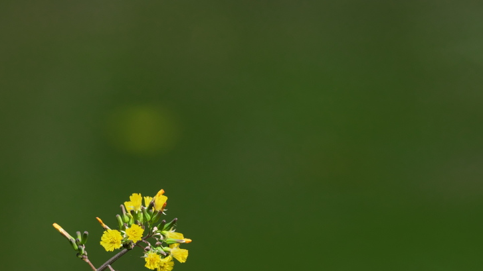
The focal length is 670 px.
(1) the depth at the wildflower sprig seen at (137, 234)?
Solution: 27.7 centimetres
